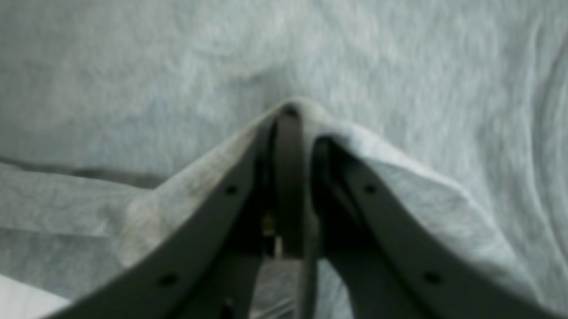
- What is the Euclidean distance between the grey T-shirt at pixel (400, 57) and the spot at pixel (192, 82)? [centimetres] Answer in JSON.
- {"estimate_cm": 15.4}
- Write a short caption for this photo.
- Dark gripper at folded grey fabric
- Which is closest to the camera between the spot at pixel (565, 154) and the spot at pixel (421, 78)? Answer in JSON.
- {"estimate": "spot at pixel (565, 154)"}
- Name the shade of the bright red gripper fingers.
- They're not red; they're black or dark grey.
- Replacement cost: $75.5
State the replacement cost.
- $75.5
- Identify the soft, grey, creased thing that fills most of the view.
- It is a piece of grey fabric, possibly a garment.
- What's the depth of the spot at pixel (508, 217) in this frame? [centimetres] Answer in JSON.
- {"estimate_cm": 15.9}
- Compute the depth of the grey T-shirt at pixel (400, 57) in camera coordinates. [centimetres] Answer in JSON.
- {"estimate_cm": 20.5}
